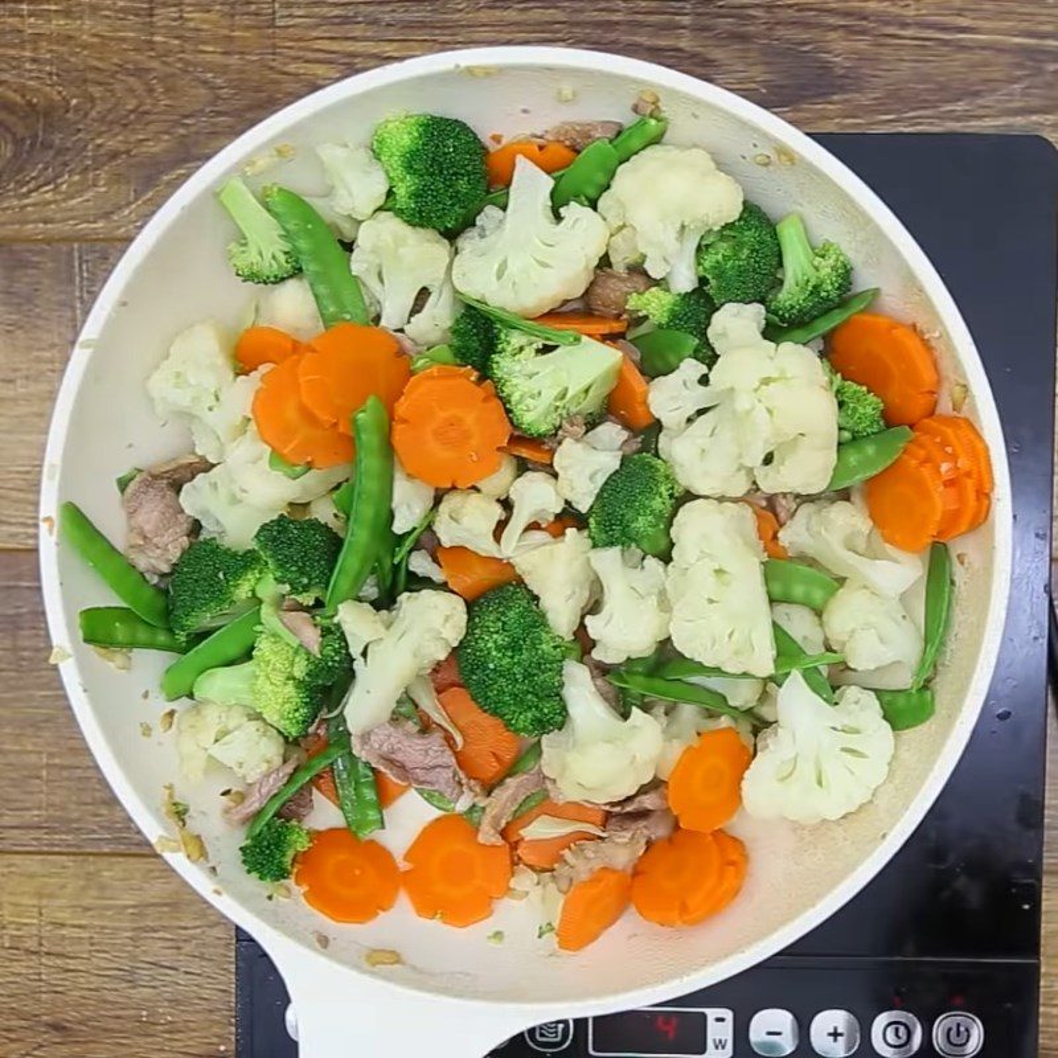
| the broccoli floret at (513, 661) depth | 558 mm |
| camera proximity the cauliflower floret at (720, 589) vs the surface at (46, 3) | the cauliflower floret at (720, 589) |
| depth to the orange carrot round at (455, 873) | 584 mm |
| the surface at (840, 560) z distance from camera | 559 mm |
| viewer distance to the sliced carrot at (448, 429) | 547 mm |
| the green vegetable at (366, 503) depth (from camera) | 555 mm |
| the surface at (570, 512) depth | 574 mm |
